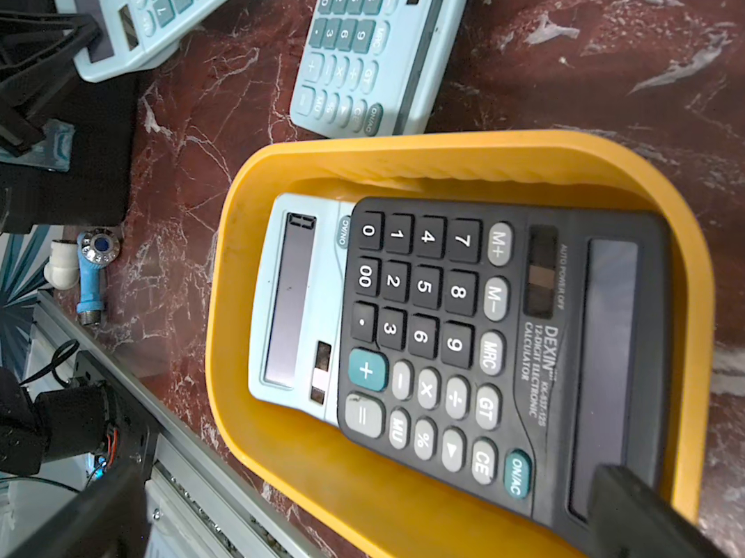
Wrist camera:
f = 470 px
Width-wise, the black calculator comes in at 5.8 inches.
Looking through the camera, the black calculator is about 7.7 inches away.
